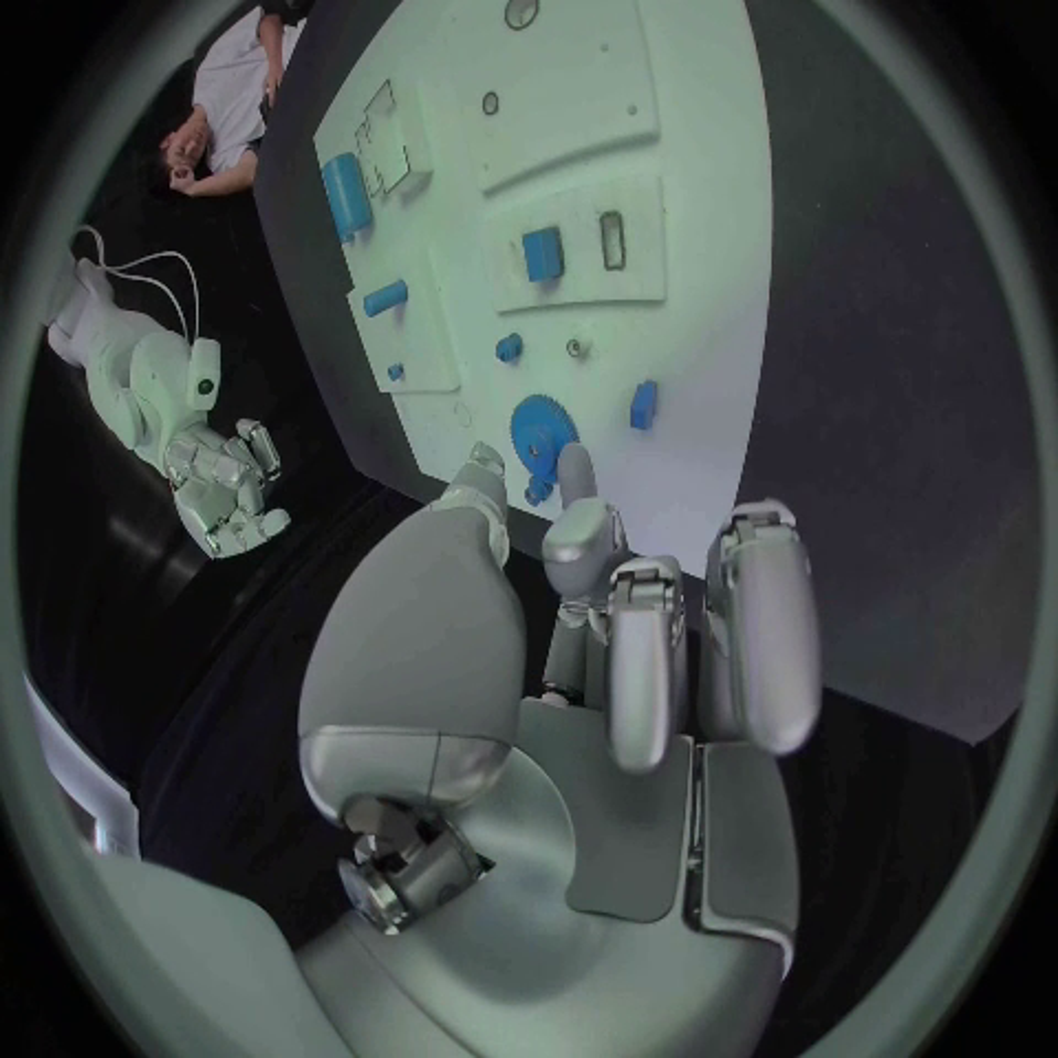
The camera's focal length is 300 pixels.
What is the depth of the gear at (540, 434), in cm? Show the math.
Real size ≈ 4.8 cm
Endpoints: (525, 463), (558, 403)
Size in pixels = sqrt((558 - 525)^2 + (463 - 403)^2) = 68 px
Distance = focal length * real size / size in pixels = 300 * 4.8 / 68 = 21.2 cm
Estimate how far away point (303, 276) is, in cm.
33.4
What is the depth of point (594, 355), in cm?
17.7
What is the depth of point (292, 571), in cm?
81.8
